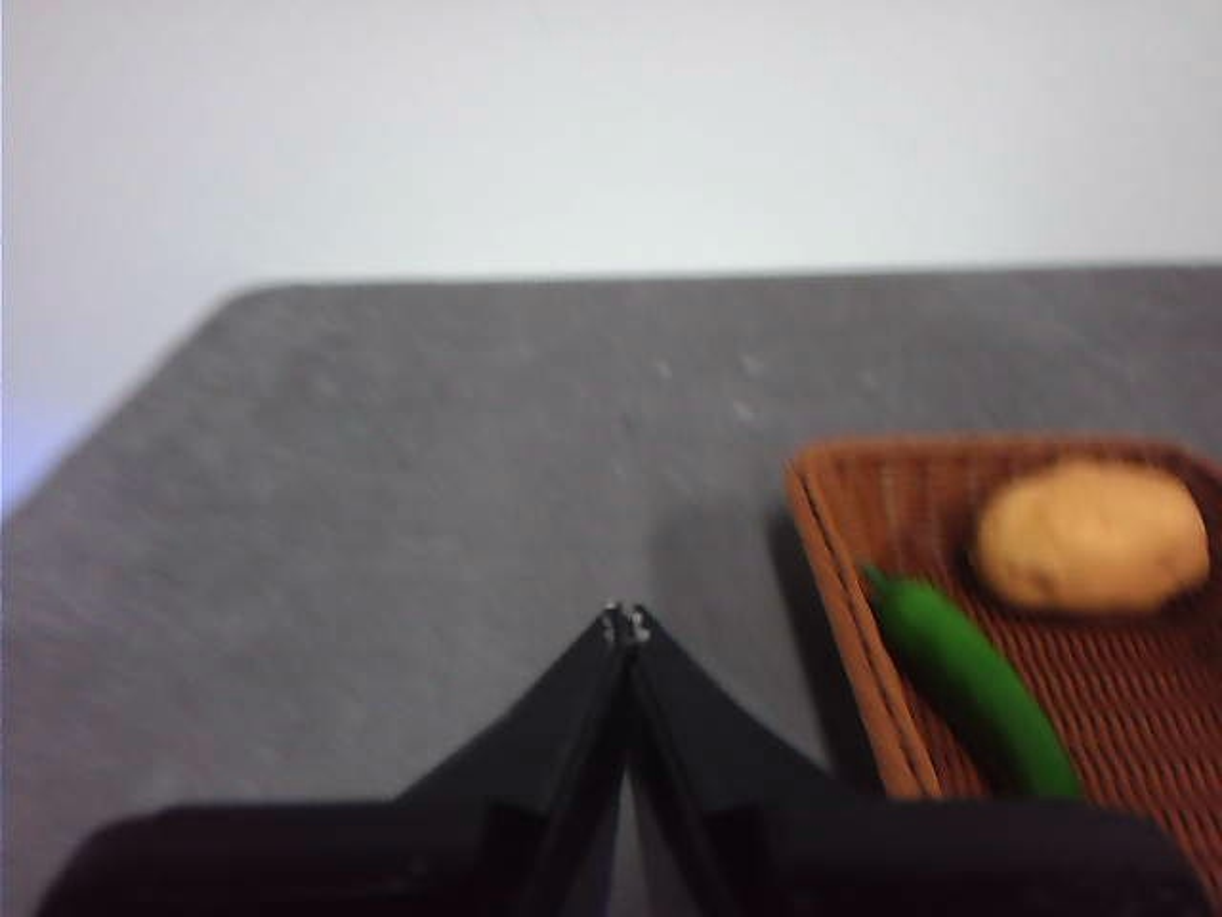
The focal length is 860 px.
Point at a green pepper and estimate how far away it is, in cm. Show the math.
Pixel: (948, 658)
Edge pixels: (937, 710), (1002, 657)
Span in the image = sqrt((1002 - 937)^2 + (710 - 657)^2) = 84 px
True span ≈ 3.1 cm
Distance = focal length * true span / span in the image = 860 * 3.1 / 84 = 31.7 cm
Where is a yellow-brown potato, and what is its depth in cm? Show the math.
Pixel: (1083, 535)
Edge pixels: (1091, 461), (1091, 612)
Span in the image = 612 - 461 = 151 px
True span ≈ 6.4 cm
Distance = focal length * true span / span in the image = 860 * 6.4 / 151 = 36.5 cm
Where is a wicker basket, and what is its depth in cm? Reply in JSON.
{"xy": [1127, 686], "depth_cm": 34.3}
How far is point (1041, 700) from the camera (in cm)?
33.6
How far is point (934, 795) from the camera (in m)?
0.240
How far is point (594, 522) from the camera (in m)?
0.461
